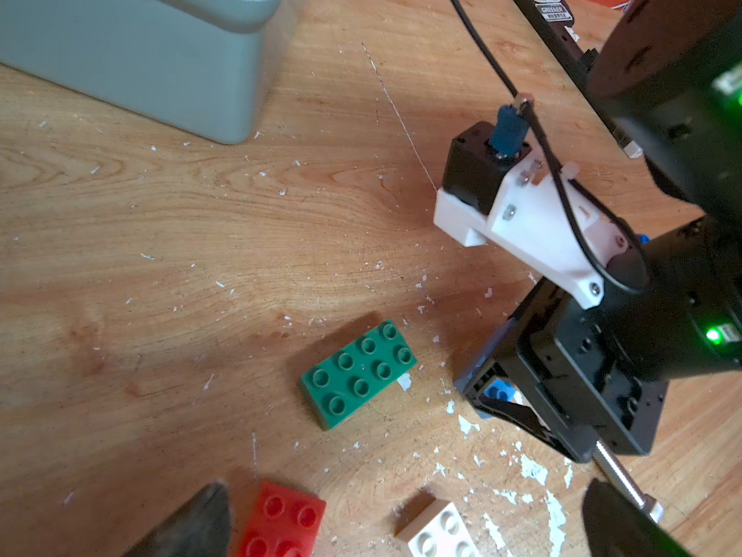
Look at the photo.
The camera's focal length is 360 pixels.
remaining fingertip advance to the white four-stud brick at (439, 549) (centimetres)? Roughly 4.7 cm
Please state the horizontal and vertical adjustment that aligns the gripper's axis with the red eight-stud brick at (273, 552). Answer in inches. 2.3 in left, 3.1 in down
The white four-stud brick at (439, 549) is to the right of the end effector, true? Yes
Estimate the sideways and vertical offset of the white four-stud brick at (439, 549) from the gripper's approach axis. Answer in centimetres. 1.9 cm right, 10.4 cm down
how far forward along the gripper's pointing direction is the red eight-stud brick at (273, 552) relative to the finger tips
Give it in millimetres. Roughly 32 mm
